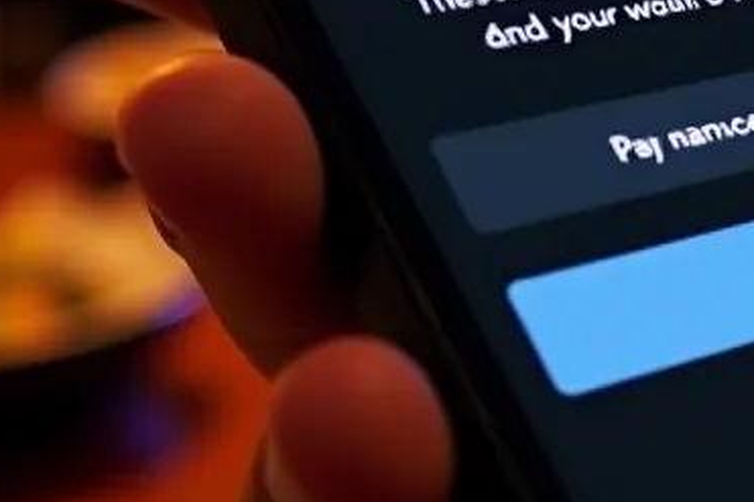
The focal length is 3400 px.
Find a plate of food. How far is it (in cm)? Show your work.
Position in the image: (112, 76)
Opposite edges: (49, 116), (202, 29)
Size in the image = sqrt((202 - 49)**2 + (116 - 29)**2) = 176 px
Real size ~ 13.6 cm
Depth = focal length * real size / size in the image = 3400 * 13.6 / 176 = 262.7 cm
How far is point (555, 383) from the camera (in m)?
1.373
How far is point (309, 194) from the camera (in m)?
1.385
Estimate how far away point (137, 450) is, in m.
1.938
